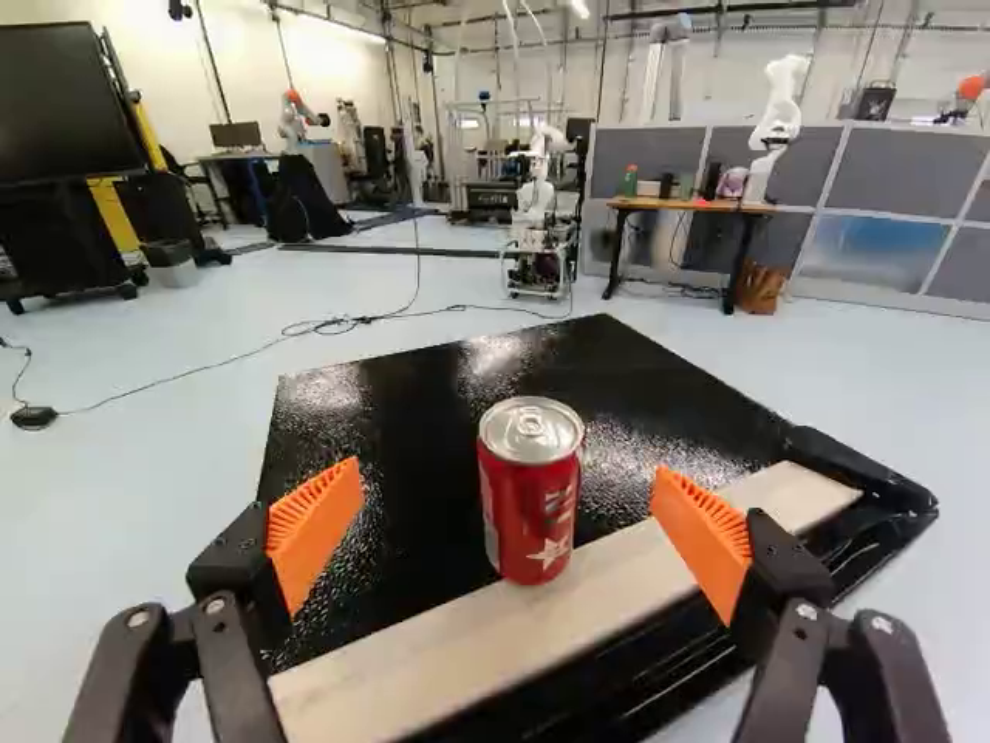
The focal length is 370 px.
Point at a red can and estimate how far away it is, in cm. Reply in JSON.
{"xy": [529, 493], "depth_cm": 19.3}
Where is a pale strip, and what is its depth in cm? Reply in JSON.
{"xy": [450, 658], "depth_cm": 19.8}
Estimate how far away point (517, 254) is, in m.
3.04
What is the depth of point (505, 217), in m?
5.70
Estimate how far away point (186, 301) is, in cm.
296.5
